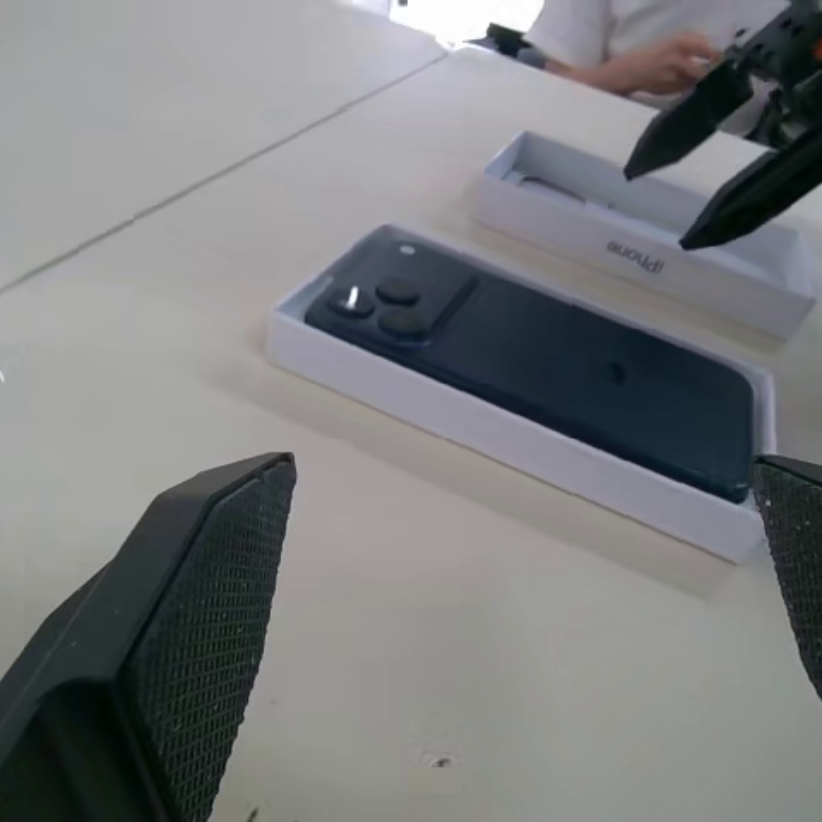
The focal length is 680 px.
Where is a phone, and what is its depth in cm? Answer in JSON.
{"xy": [464, 317], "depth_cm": 23.9}
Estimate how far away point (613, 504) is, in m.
0.212
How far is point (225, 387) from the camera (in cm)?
21.7
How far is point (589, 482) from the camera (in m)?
0.210
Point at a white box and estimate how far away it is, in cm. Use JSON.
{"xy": [543, 209], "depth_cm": 35.2}
